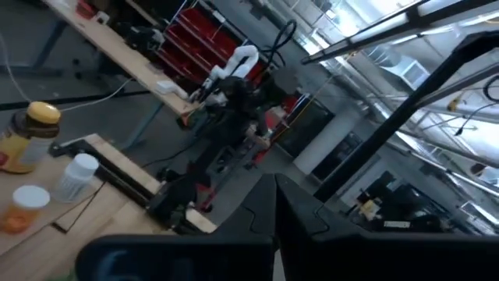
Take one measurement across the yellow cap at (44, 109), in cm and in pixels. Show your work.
Physical size: about 3.8 cm
Edge pixels: (40, 122), (47, 103)
Apparent size = sqrt((47 - 40)^2 + (122 - 103)^2) = 20 px
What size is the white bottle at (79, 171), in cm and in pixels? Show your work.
Physical size: about 10.3 cm
Edge pixels: (62, 201), (89, 155)
Apparent size = sqrt((89 - 62)^2 + (201 - 155)^2) = 53 px
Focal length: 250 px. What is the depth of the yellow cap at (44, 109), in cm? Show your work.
Distance from the camera = focal length * physical size / apparent size = 250 * 3.8 / 20 = 47.5 cm
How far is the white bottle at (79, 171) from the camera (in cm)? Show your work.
Distance from the camera = focal length * physical size / apparent size = 250 * 10.3 / 53 = 48.6 cm
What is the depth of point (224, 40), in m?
4.541
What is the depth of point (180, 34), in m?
4.436
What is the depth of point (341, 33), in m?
4.090
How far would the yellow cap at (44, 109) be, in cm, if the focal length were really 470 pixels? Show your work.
Distance from the camera = focal length * physical size / apparent size = 470 * 3.8 / 20 = 89.3 cm
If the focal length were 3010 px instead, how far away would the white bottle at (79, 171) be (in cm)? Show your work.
Distance from the camera = focal length * physical size / apparent size = 3010 * 10.3 / 53 = 585.0 cm
